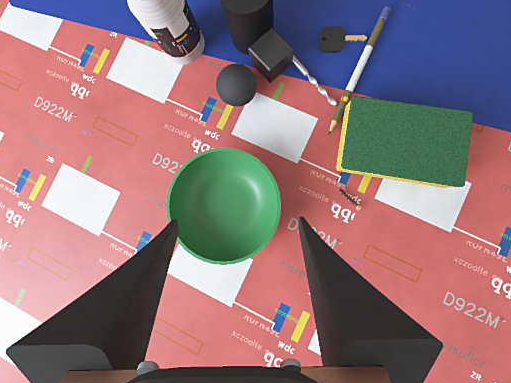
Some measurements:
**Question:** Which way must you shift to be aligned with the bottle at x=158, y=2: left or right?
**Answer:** Left.

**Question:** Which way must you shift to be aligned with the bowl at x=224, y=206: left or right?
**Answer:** Left.

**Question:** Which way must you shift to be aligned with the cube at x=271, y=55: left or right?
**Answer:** Right.

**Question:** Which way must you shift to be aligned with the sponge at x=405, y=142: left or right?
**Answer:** Right.

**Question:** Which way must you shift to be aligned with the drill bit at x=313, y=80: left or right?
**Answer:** Right.

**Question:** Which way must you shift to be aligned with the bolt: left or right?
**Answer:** Right.

